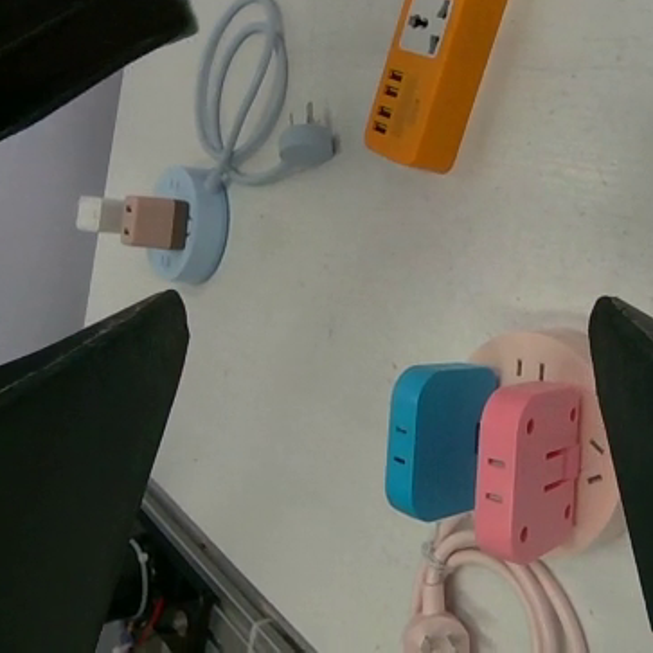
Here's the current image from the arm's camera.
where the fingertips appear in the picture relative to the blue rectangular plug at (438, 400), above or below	Above.
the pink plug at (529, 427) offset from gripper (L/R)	Right: 5 cm.
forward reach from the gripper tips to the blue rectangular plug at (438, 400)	5 cm.
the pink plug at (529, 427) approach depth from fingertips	3 cm.
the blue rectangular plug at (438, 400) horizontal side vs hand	Right.
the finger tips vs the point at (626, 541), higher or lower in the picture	Higher.
